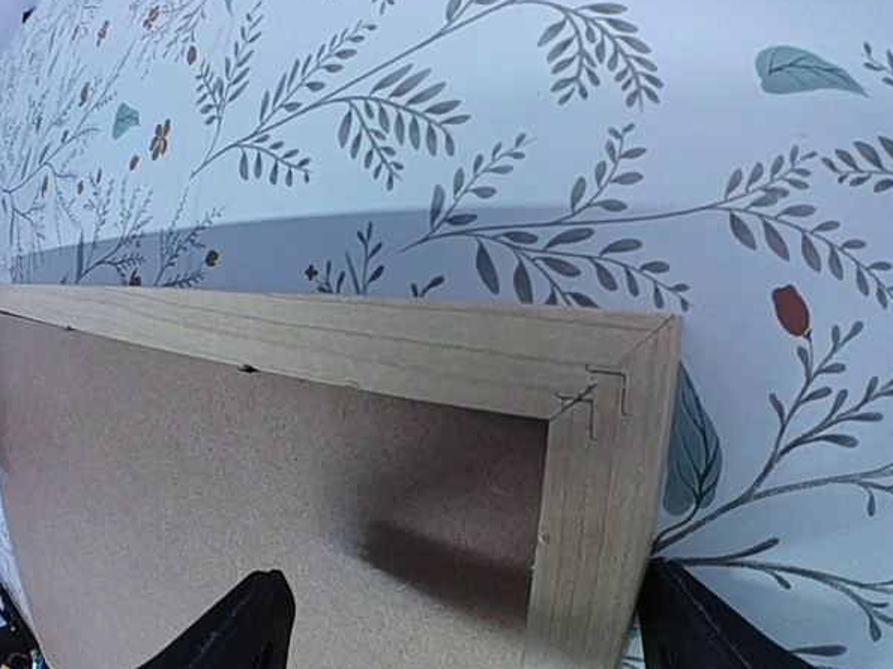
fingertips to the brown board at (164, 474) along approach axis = 5.4 cm
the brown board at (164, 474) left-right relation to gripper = left
